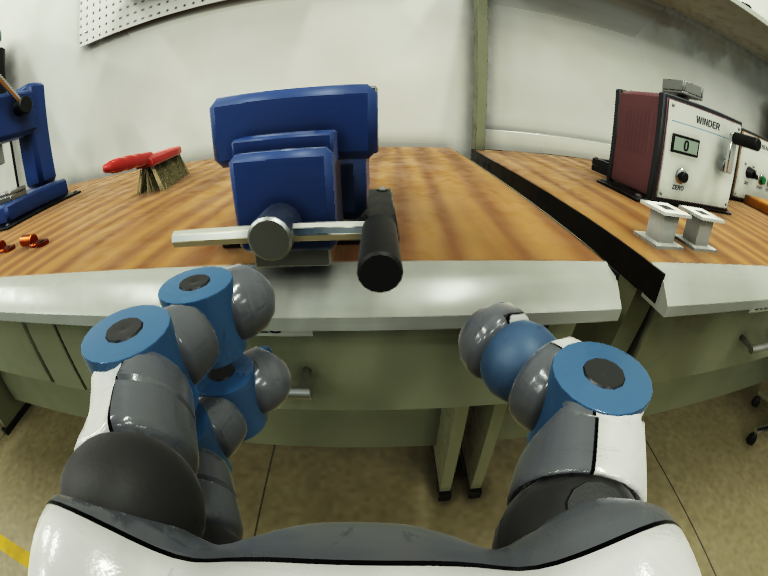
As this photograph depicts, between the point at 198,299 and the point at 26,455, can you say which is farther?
the point at 26,455

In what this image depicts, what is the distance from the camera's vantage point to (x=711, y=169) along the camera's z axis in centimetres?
39.8

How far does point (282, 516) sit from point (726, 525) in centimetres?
129.5

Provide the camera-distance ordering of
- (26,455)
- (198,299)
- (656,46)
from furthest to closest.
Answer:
(26,455)
(656,46)
(198,299)

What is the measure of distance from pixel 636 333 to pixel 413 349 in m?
0.23

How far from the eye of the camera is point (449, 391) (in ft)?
1.07

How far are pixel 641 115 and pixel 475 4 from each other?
48.6cm

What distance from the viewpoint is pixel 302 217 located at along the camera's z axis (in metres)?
0.20

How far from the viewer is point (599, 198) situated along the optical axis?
0.44m

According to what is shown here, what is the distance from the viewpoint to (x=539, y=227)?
31.6cm

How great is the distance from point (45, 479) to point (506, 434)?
1.49 meters

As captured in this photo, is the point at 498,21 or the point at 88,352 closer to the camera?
the point at 88,352

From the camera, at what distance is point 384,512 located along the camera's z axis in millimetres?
832

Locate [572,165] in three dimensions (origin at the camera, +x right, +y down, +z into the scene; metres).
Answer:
(0.404, -0.263, 0.694)

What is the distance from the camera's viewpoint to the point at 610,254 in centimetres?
31.3

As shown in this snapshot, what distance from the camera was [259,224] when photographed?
173 mm

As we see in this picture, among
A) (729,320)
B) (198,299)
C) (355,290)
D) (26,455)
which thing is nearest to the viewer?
(198,299)

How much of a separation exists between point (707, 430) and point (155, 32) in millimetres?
2132

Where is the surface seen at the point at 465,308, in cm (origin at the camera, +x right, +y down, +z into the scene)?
(5.2, 1.3, 23.1)

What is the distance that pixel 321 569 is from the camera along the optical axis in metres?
0.03

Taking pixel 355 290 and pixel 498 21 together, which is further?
pixel 498 21

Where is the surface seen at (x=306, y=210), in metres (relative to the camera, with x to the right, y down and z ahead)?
(-0.043, -0.043, 0.201)

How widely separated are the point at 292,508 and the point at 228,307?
0.96 metres
